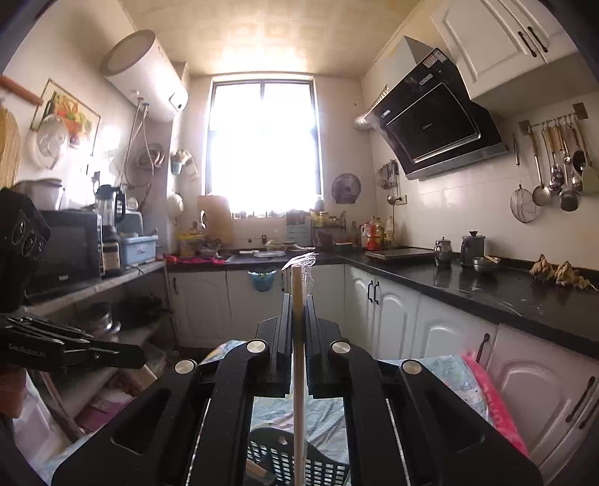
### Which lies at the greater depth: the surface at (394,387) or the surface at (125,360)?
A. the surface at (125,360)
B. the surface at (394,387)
A.

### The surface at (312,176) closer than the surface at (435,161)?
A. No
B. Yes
A.

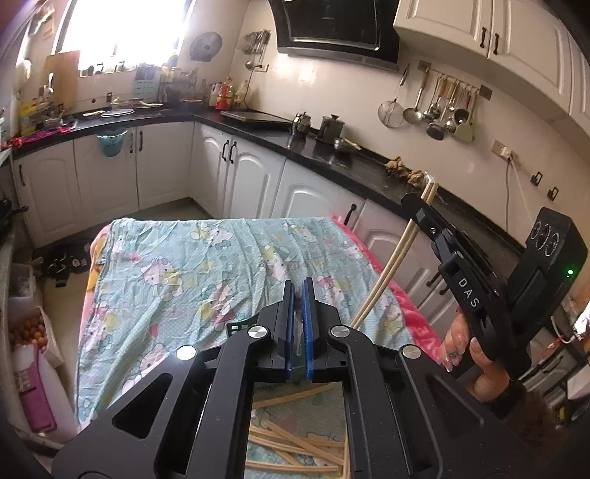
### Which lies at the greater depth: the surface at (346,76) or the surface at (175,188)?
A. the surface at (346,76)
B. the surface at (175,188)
B.

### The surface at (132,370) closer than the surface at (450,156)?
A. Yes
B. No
A.

